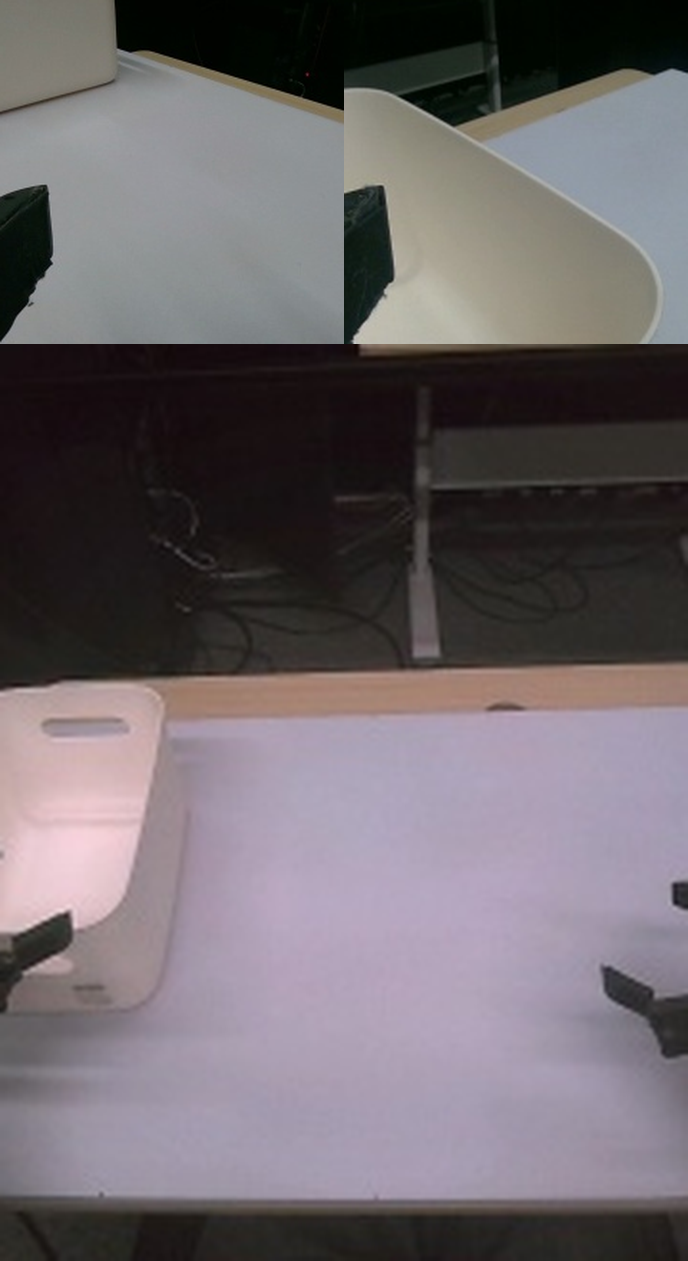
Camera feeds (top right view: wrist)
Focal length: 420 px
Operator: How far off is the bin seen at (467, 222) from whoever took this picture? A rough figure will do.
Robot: 26 cm
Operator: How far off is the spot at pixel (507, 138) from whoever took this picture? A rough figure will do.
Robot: 55 cm
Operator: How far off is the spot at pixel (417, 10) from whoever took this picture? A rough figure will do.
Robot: 184 cm
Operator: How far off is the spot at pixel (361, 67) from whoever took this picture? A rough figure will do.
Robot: 175 cm
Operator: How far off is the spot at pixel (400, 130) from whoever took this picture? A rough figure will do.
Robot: 29 cm
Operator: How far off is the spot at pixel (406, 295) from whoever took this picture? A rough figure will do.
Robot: 33 cm
